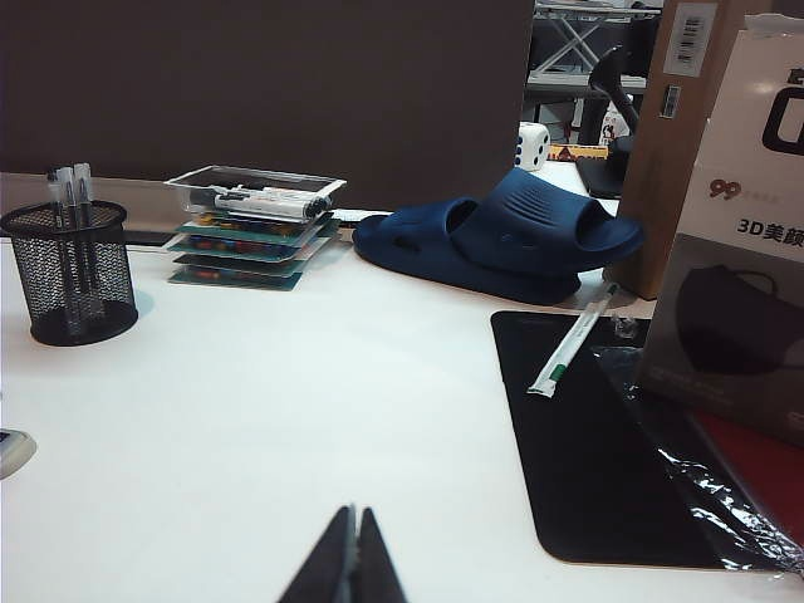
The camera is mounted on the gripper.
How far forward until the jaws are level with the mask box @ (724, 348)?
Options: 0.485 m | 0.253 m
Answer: 0.253 m
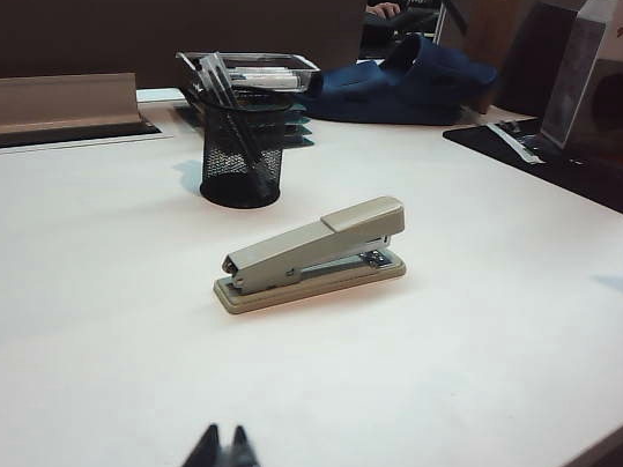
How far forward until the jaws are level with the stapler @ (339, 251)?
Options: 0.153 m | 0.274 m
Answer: 0.274 m
